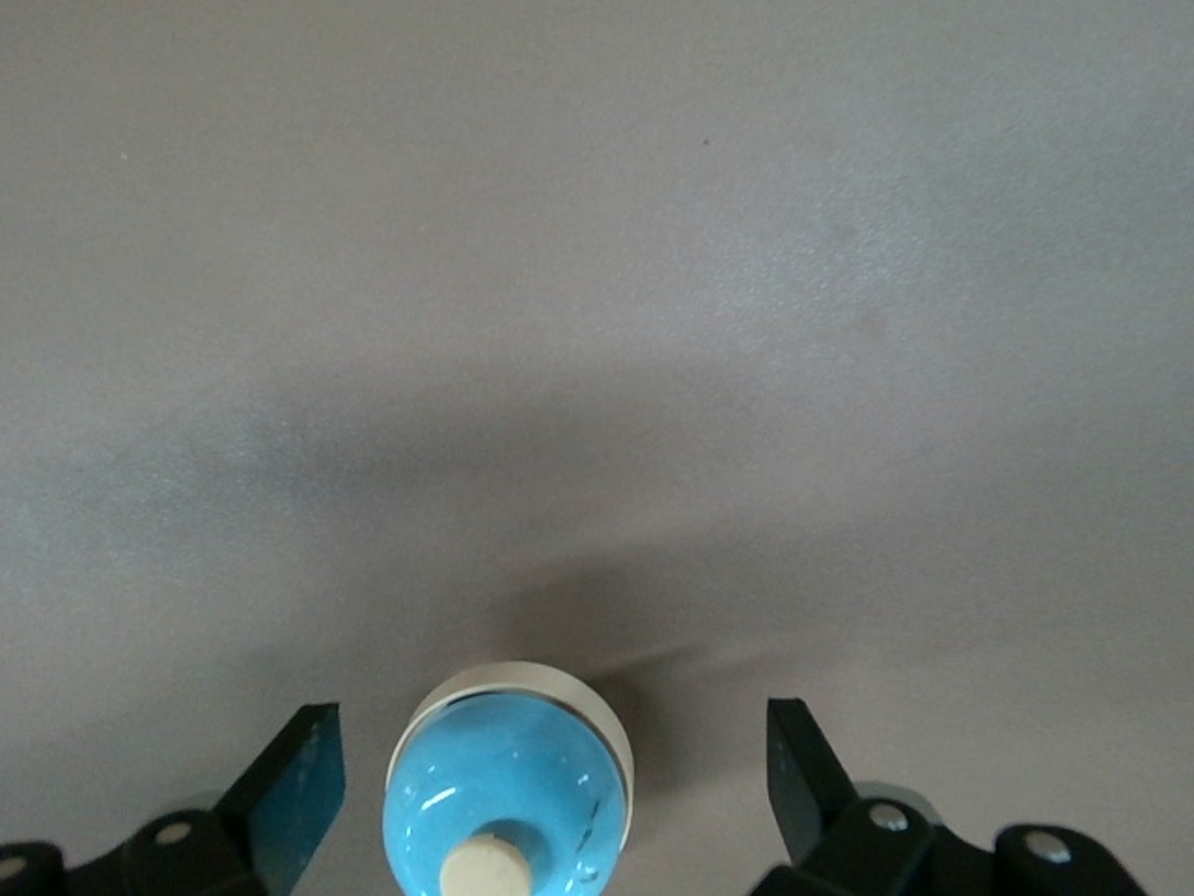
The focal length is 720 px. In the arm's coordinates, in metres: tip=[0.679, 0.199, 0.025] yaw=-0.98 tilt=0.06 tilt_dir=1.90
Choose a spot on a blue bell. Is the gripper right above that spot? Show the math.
Blue bell: pixel (506, 792)
Spot straight below the gripper: (564, 670)
Offset right in the picture ≈ -0.010 m
Offset up in the picture ≈ -0.015 m
Picture right, in the arm's axes = (cos(yaw), sin(yaw)) = (cos(-0.98), sin(-0.98)) = (0.557, -0.830)
Picture up, in the arm's axes = (-sin(yaw), cos(yaw)) = (0.830, 0.557)
Move = offset right * picture right + offset up * picture up = -0.010 * (0.557, -0.830) + (-0.015) * (0.830, 0.557) = (-0.018, 0.000) m
New position = tip + move = (0.679, 0.199) + (-0.018, 0.000) = (0.661, 0.199) m
Length of the move = sqrt((-0.018)^2 + 0.000^2) = 0.018 m
Lined up (within 0.02 m)? 0.018 < 0.02, so yes
